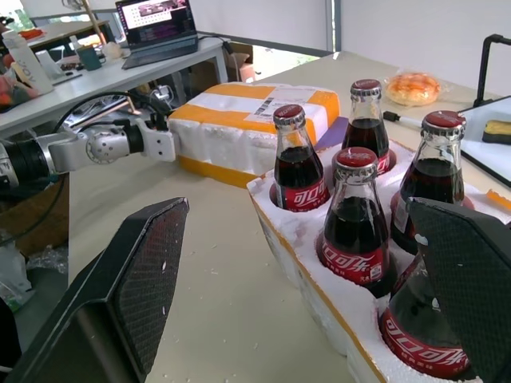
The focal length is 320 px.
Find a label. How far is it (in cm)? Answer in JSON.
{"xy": [362, 269], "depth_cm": 22.2}
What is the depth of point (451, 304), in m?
0.081
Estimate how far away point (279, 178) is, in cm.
29.3
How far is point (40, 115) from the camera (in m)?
1.061
